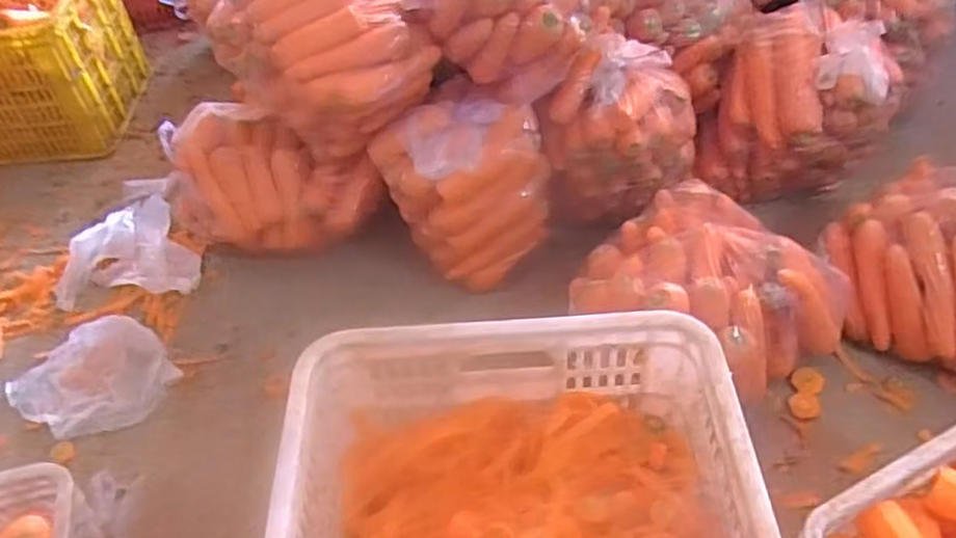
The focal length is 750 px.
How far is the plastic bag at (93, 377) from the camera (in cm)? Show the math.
Endpoints: (25, 419), (145, 326)
Physical span ~ 22.8 cm
Span in the image = sqrt((145 - 25)**2 + (419 - 326)**2) = 152 px
Distance = focal length * physical span / span in the image = 750 * 22.8 / 152 = 112.5 cm
